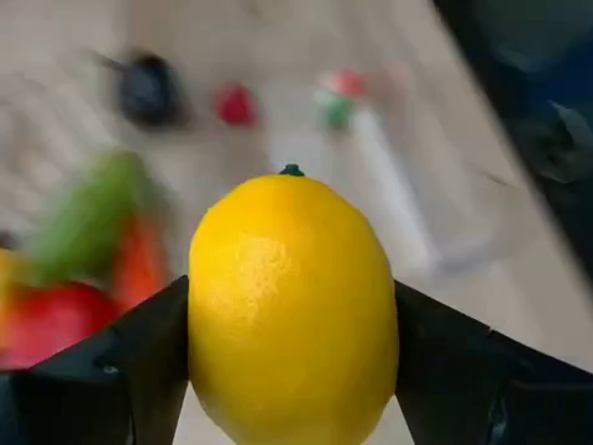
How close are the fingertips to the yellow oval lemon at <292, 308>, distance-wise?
3.2 centimeters
